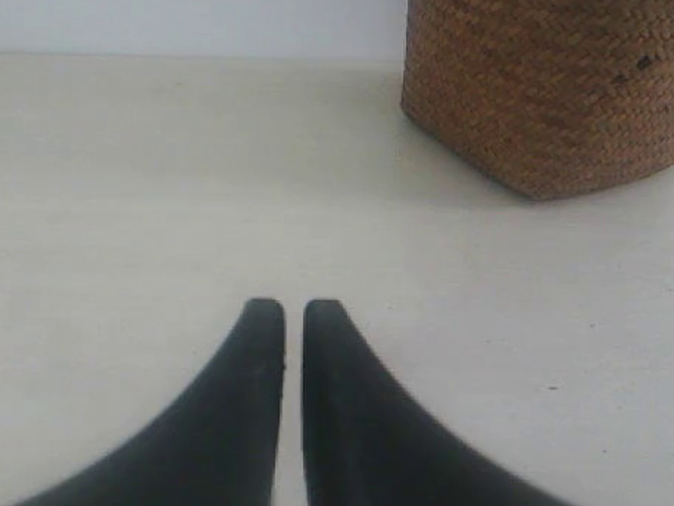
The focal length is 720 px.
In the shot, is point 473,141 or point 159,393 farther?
point 473,141

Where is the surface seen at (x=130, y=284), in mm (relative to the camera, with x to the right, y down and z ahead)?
(-115, 18, 402)

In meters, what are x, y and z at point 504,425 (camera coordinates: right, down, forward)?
(0.076, 0.078, 0.345)

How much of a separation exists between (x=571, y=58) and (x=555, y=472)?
9.39 inches

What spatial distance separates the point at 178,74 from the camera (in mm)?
619

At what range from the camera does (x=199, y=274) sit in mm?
412

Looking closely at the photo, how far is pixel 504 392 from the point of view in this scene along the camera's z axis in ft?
1.180

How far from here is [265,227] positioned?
0.451 metres

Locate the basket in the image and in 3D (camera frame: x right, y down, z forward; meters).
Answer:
(573, 25), at (0.137, -0.132, 0.417)

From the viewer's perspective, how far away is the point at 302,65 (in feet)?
2.123

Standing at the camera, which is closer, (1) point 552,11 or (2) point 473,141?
(1) point 552,11

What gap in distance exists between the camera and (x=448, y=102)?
509 millimetres

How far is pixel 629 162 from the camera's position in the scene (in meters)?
0.495

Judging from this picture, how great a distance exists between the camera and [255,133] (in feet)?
1.790

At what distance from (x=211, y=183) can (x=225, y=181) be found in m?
0.010

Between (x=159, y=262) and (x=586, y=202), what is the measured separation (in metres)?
0.285

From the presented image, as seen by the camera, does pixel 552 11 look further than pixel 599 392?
Yes

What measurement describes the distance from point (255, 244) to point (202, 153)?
0.379 feet
